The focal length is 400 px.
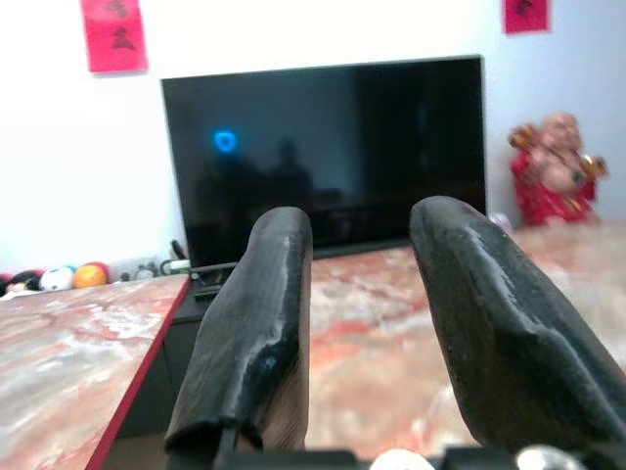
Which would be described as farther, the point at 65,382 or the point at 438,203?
the point at 65,382

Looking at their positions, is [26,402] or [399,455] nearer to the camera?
[399,455]

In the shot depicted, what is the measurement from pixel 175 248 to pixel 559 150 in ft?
4.55

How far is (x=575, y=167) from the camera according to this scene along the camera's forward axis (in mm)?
1347

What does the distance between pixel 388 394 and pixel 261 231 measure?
358 millimetres

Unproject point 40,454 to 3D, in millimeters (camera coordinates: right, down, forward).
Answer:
(-236, 195, 339)

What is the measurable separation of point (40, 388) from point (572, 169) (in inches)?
61.29

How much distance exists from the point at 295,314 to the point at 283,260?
11 mm

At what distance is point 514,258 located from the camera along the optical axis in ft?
0.22

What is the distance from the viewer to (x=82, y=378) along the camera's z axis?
462 millimetres

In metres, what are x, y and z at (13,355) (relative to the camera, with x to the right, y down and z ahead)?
(-0.419, 0.176, 0.546)

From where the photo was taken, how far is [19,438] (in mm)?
366

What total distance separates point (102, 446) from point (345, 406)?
224 millimetres

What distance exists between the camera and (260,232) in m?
0.08

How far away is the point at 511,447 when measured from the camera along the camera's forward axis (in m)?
0.07

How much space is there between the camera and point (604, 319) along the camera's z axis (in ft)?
1.57

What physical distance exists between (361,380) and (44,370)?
0.40 m

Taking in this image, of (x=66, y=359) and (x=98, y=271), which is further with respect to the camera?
(x=98, y=271)

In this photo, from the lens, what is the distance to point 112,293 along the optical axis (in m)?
0.79

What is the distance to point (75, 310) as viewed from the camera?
2.309 feet

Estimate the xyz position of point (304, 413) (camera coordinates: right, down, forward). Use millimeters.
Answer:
(-1, 34, 72)

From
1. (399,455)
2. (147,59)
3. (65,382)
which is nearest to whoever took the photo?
(399,455)

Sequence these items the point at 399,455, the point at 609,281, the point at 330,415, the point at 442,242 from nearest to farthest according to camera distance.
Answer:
the point at 399,455
the point at 442,242
the point at 330,415
the point at 609,281
